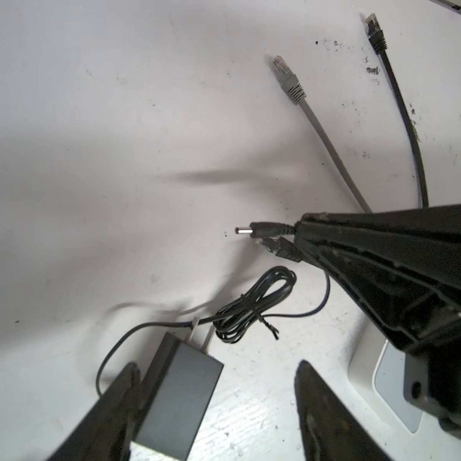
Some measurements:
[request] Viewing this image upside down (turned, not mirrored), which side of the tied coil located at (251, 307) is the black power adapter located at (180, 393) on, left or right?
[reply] right
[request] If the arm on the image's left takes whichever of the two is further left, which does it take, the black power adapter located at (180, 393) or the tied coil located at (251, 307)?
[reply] the black power adapter
